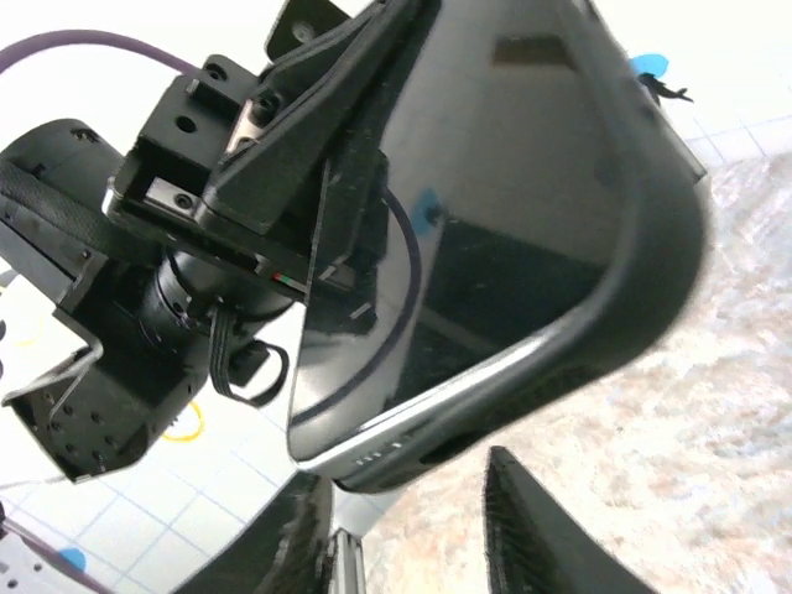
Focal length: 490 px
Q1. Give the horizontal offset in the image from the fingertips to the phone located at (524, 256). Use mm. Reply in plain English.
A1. For the phone located at (524, 256): 11 mm to the right.

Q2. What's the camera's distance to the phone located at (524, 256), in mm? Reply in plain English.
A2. That's 51 mm.

